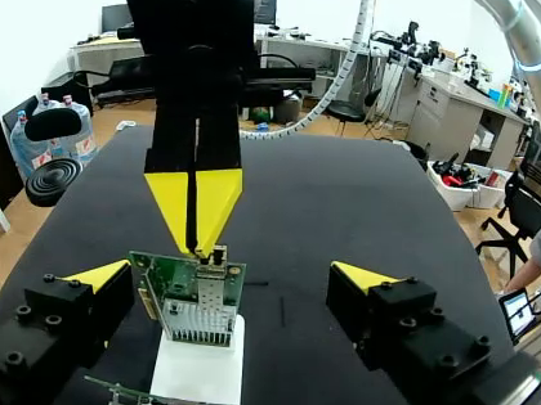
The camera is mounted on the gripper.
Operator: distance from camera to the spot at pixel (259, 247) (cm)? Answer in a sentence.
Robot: I'd say 34.3 centimetres.
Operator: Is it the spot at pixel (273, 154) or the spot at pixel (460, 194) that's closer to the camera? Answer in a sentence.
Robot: The spot at pixel (273, 154) is closer.
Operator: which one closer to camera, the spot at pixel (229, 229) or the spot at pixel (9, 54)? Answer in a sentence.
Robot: The nearer one is the spot at pixel (229, 229).
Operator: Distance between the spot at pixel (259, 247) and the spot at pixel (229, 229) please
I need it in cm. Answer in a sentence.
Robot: I get 4.8 centimetres.
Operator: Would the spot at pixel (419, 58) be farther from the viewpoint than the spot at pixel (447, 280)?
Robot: yep
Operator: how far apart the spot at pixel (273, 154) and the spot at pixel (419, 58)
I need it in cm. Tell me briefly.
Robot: approx 184.1 centimetres
